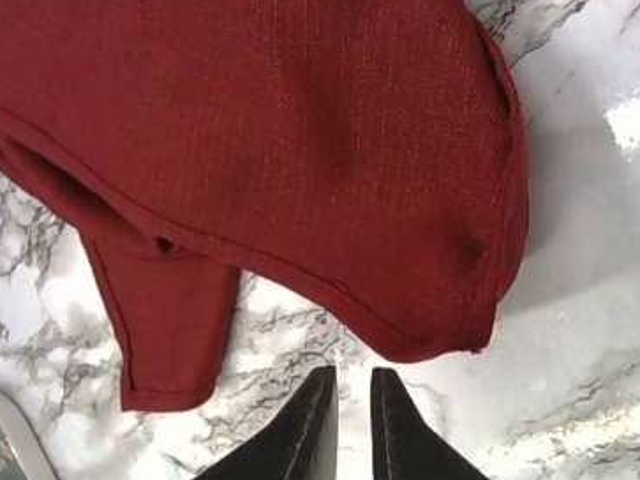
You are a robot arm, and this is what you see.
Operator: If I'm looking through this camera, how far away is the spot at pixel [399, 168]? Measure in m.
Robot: 0.216 metres
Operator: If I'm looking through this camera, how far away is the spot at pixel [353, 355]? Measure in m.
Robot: 0.256 metres
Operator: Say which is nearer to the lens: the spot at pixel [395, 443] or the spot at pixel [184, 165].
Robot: the spot at pixel [395, 443]
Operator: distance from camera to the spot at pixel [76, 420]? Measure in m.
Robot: 0.388 metres
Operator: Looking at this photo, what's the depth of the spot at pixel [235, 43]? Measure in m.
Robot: 0.213 metres
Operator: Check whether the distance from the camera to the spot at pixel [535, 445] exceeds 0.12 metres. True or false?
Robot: true
